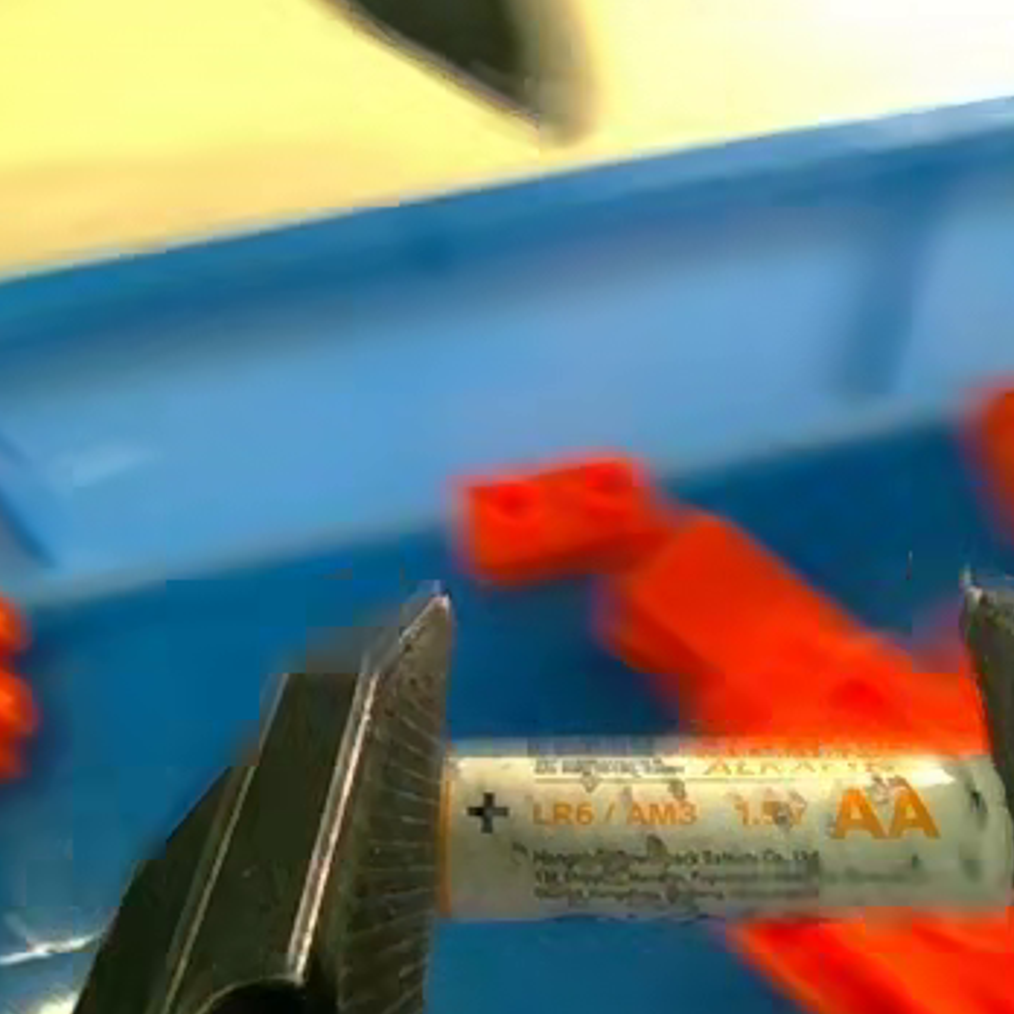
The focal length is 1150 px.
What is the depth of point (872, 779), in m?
0.10
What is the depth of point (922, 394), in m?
0.21
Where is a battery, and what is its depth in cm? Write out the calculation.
Pixel: (575, 826)
Edge pixels: (725, 745), (727, 917)
Size in the image = √((727 - 725)² + (917 - 745)²) = 172 px
Physical size ≈ 1.5 cm
Distance from the camera = focal length · physical size / size in the image = 1150 · 1.5 / 172 = 10.0 cm
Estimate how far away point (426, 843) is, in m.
0.09
